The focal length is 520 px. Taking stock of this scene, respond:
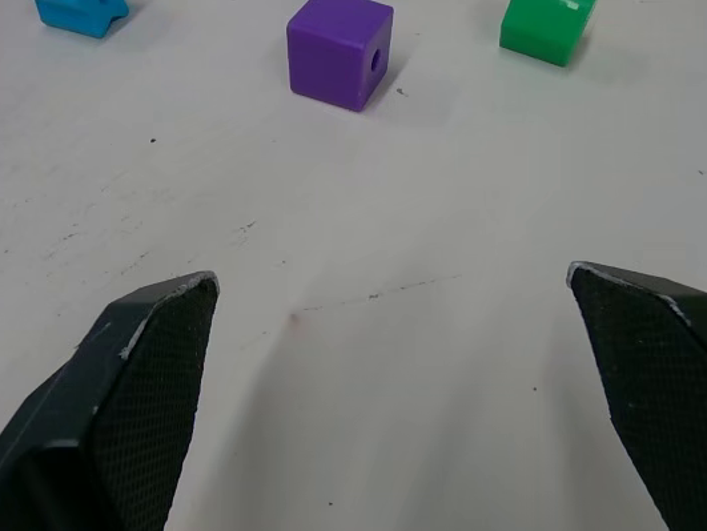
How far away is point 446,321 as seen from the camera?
144 millimetres

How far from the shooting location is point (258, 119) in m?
0.185

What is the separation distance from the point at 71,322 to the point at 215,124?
83 mm

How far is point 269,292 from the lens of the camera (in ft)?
0.477

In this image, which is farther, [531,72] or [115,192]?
[531,72]

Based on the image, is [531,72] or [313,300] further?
[531,72]

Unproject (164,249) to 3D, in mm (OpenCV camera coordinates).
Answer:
(-55, -5, 150)

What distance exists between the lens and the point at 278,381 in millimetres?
131

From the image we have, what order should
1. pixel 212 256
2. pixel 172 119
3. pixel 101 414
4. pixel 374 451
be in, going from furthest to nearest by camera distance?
pixel 172 119
pixel 212 256
pixel 374 451
pixel 101 414

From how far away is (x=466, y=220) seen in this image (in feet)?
0.540

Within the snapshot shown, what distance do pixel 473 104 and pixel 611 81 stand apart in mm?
64

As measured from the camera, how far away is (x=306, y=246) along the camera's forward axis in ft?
0.508

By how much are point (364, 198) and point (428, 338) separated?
2.03 inches

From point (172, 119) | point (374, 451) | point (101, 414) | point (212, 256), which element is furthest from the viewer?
point (172, 119)

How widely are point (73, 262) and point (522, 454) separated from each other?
0.130 meters

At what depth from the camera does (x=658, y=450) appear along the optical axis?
0.078 m

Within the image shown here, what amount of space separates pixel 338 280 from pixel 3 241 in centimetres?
9.9

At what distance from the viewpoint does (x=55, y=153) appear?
0.169 metres

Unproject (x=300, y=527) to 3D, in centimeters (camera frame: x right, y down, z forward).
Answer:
(-1.2, 5.6, 11.3)

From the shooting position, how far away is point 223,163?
0.171 meters

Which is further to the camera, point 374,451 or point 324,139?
point 324,139

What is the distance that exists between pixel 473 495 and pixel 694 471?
0.058 m

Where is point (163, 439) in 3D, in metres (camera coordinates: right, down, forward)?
(-0.027, 0.025, 0.074)
